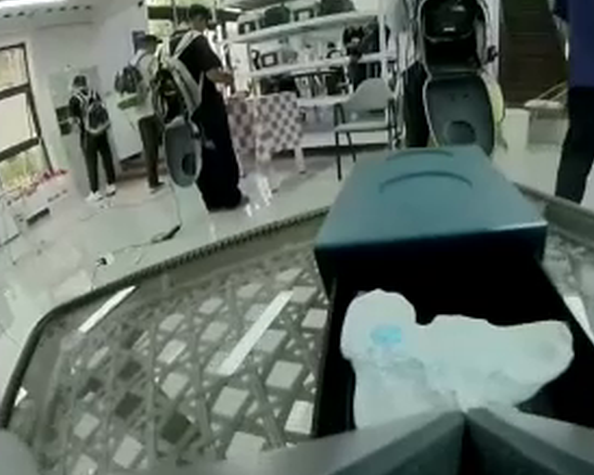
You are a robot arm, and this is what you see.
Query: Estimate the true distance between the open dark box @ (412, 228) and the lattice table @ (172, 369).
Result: It comes to 0.8 ft.
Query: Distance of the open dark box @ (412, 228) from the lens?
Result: Looks like 0.6 ft.
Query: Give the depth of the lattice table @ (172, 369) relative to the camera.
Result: 1.0 ft, roughly.
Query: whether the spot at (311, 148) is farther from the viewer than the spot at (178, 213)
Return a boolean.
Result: True
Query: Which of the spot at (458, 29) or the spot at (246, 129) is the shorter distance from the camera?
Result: The closer one is the spot at (458, 29).
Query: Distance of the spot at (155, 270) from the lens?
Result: Around 1.3 ft.
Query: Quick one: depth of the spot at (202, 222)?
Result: About 9.0 ft.
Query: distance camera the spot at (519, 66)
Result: Looks like 17.6 ft.
